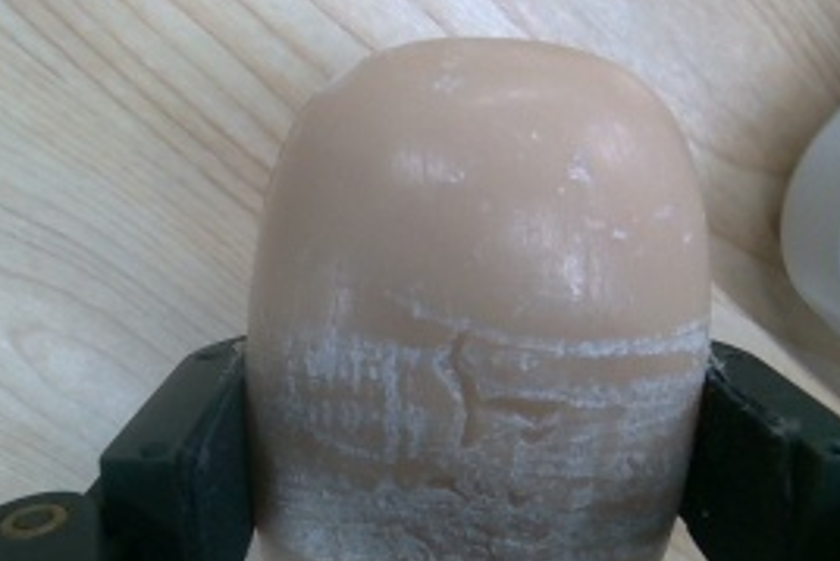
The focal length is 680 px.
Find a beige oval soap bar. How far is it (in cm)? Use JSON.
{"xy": [477, 333], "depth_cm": 6.6}
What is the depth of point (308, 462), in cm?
7.5
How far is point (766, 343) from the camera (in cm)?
14.2
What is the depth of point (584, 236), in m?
0.07
